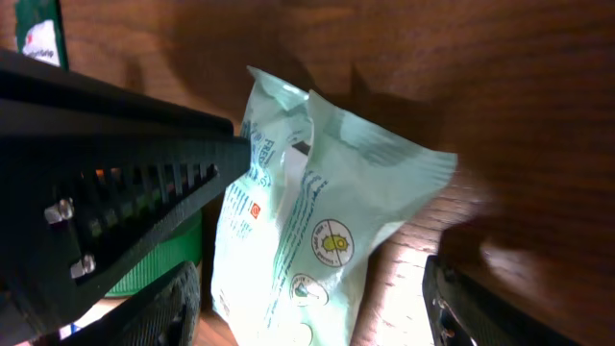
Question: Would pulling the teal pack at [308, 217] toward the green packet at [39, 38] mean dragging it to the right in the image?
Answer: No

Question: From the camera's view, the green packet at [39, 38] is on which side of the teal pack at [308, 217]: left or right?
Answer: Left

